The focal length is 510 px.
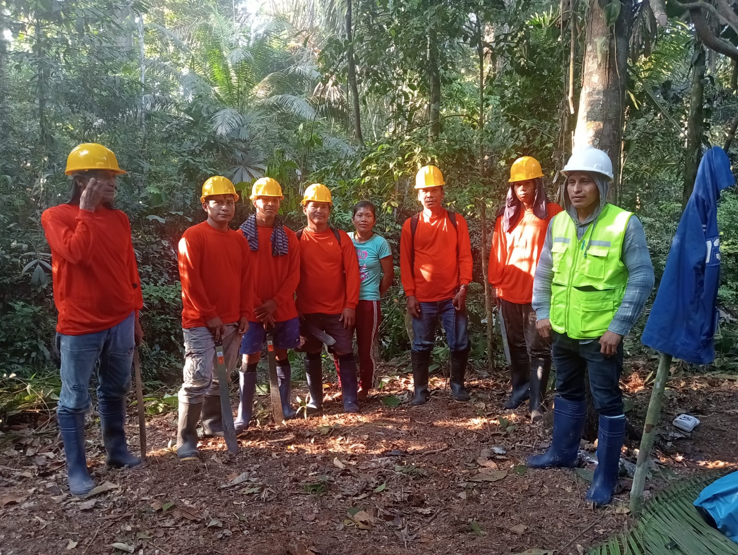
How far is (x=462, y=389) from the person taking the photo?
16.8 ft

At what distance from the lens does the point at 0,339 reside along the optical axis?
6.42 meters

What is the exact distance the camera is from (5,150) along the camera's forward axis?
24.8 ft

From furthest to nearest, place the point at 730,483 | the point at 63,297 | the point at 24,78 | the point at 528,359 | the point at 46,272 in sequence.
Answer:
1. the point at 24,78
2. the point at 46,272
3. the point at 528,359
4. the point at 63,297
5. the point at 730,483

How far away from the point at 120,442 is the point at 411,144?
12.2ft

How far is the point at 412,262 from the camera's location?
16.4 feet

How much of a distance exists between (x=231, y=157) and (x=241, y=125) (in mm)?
915

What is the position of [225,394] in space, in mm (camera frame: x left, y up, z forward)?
(1081, -880, 3863)

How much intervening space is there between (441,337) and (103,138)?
295 inches

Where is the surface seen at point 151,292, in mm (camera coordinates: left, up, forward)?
(3409, -234, 8031)

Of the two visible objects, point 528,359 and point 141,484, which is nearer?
point 141,484

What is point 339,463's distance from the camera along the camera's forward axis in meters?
3.83

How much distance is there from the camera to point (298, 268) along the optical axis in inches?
178

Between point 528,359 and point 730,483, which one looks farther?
point 528,359

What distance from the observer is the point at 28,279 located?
7164mm

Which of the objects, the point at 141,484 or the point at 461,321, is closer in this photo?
the point at 141,484

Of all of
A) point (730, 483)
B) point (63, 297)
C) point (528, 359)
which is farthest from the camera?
point (528, 359)

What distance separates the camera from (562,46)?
429 centimetres

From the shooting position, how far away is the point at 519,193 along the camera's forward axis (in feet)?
14.5

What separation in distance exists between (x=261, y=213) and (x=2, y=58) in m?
6.43

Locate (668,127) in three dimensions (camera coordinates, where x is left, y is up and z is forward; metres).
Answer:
(-3.36, 1.68, 5.76)

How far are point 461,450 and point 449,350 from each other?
138 centimetres

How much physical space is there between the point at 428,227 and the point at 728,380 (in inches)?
150
